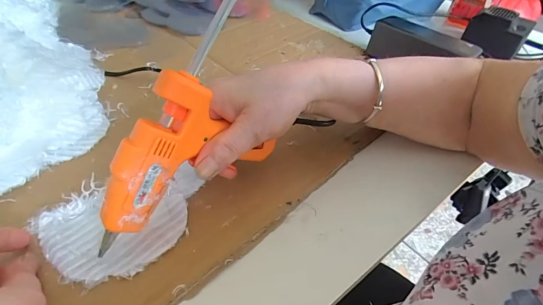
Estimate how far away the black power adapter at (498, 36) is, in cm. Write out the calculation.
Edges: (473, 17), (522, 46)
Physical size ≈ 8.3 cm
Size in the image = √((522 - 473)² + (46 - 17)²) = 57 px
Focal length ≈ 320 px
Depth = focal length × physical size / size in the image = 320 × 8.3 / 57 = 46.6 cm
